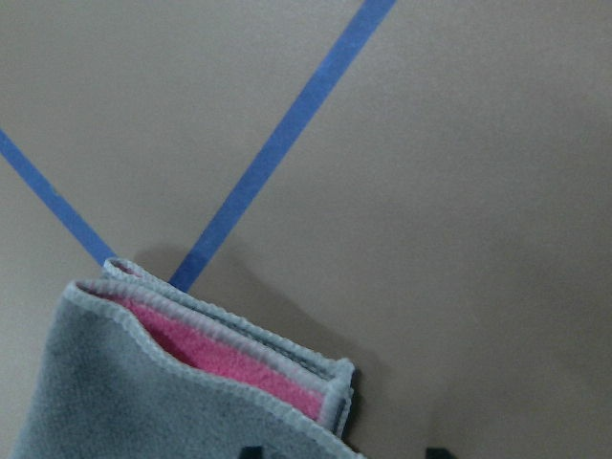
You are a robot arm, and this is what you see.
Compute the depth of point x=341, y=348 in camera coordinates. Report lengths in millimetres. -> about 164 millimetres
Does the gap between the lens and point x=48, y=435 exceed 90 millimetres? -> yep
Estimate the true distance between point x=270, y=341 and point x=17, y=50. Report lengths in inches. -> about 8.1 inches
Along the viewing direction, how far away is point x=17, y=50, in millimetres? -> about 233 millimetres
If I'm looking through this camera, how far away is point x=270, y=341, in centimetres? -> about 16.9 centimetres
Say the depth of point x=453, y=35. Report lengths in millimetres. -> about 151 millimetres
